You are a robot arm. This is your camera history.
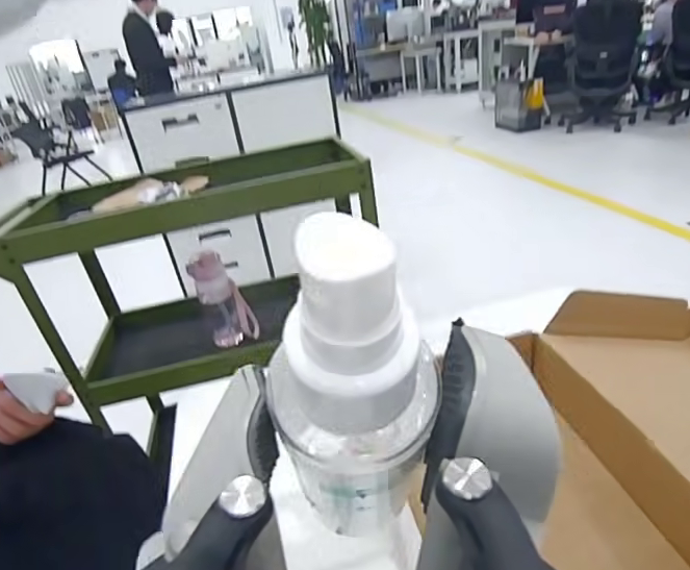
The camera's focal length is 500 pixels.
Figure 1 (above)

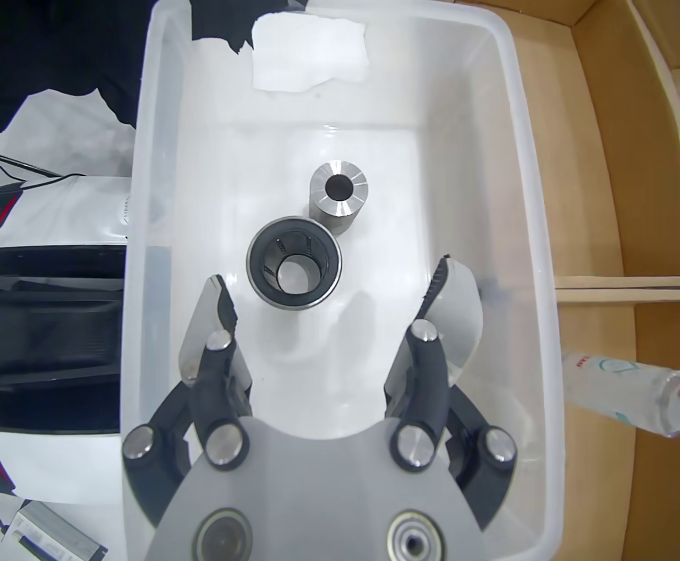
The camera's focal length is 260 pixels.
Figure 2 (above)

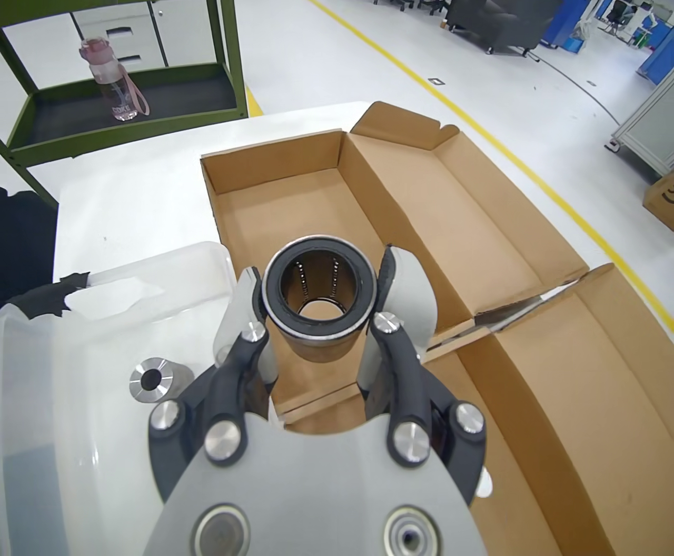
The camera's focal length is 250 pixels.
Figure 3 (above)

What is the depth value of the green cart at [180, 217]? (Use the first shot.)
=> 0.88 m
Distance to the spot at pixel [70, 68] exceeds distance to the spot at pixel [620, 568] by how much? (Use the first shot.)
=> 5.09 m
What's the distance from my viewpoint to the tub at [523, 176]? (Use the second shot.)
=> 0.12 m
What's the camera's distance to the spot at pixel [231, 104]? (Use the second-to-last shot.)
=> 0.19 m
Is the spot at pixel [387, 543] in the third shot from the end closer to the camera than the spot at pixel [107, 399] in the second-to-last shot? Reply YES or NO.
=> YES
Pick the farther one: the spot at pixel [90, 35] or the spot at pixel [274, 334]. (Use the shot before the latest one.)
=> The spot at pixel [90, 35]
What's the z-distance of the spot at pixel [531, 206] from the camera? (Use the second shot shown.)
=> 0.12 m
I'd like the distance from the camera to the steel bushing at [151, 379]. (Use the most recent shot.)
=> 0.22 m
